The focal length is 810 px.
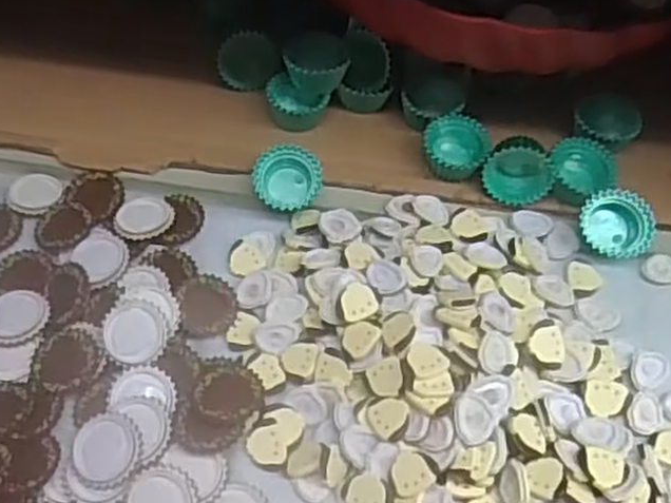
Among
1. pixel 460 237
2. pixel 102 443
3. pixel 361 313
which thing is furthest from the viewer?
pixel 460 237

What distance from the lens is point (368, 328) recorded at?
33.9 centimetres

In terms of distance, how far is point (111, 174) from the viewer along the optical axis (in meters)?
0.392

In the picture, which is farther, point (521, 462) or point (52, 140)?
point (52, 140)

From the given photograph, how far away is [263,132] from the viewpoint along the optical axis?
41.1 centimetres

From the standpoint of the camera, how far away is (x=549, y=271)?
37.9cm

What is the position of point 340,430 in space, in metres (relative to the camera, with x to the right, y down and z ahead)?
(0.002, 0.071, 0.320)

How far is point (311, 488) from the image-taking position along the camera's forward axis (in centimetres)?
31.7

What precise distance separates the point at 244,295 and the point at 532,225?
141 mm

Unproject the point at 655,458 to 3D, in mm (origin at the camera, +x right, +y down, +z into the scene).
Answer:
(128, 83, 330)

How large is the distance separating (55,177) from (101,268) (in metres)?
0.067

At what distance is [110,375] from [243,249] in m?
0.086

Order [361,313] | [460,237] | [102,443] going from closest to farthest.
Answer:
[102,443], [361,313], [460,237]

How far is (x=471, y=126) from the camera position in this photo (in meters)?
0.404

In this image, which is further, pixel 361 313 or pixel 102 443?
pixel 361 313

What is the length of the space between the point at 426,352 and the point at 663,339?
0.113m

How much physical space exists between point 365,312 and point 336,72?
0.434 ft

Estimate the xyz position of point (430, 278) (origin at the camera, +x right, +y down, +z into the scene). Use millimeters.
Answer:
(42, 12, 359)

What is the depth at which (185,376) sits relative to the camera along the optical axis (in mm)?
330

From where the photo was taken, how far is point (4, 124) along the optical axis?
15.78 inches

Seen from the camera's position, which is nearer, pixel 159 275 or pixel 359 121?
pixel 159 275

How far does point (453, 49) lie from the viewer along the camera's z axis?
36.5 centimetres

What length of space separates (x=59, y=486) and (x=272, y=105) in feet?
0.686
